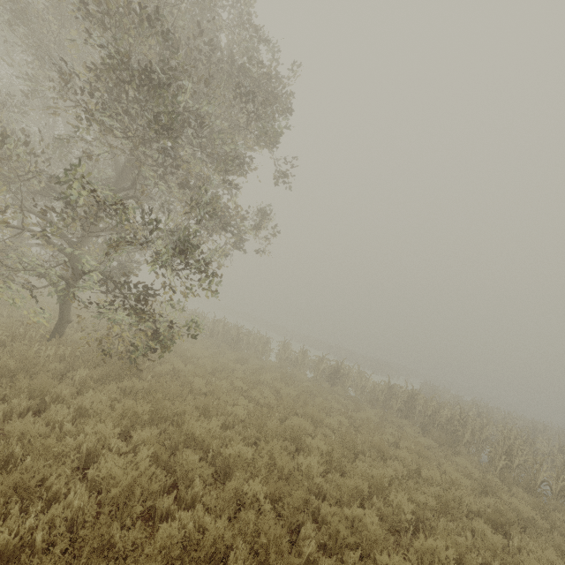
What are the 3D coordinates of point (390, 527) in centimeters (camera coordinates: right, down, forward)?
(212, 481, 555)

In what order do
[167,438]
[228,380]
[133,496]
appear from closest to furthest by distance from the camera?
[133,496] → [167,438] → [228,380]

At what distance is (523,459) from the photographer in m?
11.1

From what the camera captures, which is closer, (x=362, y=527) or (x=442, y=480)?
(x=362, y=527)

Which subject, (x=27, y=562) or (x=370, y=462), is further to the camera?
(x=370, y=462)

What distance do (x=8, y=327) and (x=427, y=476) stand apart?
40.9 feet

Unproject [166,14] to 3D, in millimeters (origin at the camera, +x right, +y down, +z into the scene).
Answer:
(-2572, -5935, 6258)

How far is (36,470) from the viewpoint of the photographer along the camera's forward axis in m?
3.41

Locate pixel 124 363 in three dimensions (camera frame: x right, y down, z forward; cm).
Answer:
(-423, 217, 758)

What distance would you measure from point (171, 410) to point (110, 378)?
76.9 inches

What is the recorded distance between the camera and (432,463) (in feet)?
28.4

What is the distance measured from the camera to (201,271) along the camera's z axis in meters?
6.48

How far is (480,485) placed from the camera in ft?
27.2

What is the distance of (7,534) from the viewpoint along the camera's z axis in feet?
9.59

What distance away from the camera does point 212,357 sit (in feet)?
40.9

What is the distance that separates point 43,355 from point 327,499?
7423mm

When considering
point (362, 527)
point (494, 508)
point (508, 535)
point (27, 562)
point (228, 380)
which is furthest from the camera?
point (228, 380)

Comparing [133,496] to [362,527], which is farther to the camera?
[362,527]

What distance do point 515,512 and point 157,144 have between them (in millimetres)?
12058

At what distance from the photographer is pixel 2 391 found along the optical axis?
17.7ft

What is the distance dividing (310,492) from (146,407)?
3.67m

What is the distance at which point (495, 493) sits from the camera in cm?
812

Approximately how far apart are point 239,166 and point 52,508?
7.44m
